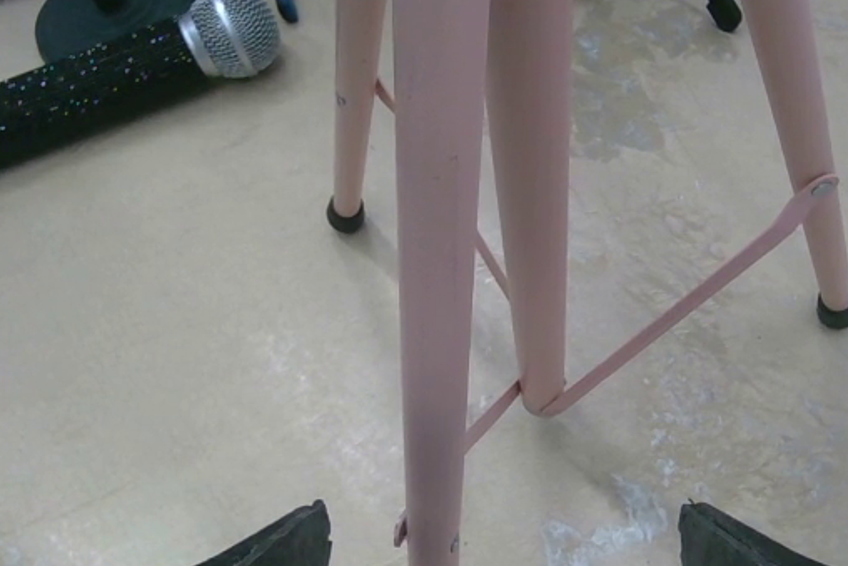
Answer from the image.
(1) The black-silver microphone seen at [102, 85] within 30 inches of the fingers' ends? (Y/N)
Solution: Y
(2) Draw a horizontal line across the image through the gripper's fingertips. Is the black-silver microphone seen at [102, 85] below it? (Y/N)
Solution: N
